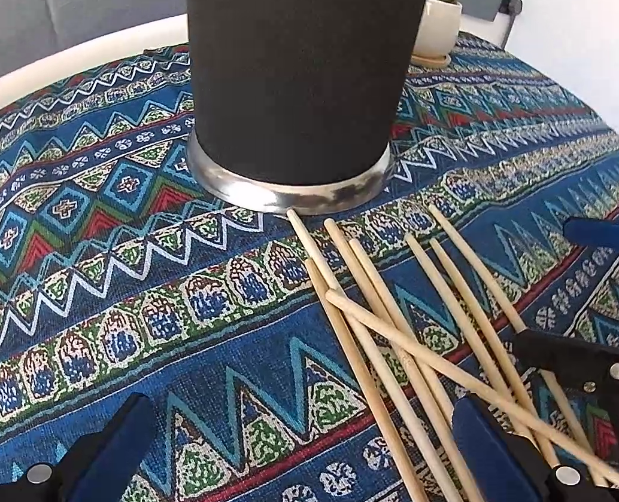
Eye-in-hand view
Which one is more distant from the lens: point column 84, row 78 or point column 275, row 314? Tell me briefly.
Point column 84, row 78 is further.

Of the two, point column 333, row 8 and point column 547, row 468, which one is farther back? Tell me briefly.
The farther one is point column 333, row 8.

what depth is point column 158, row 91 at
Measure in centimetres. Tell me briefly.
24.1cm.

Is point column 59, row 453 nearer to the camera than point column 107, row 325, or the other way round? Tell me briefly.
The nearer one is point column 59, row 453.

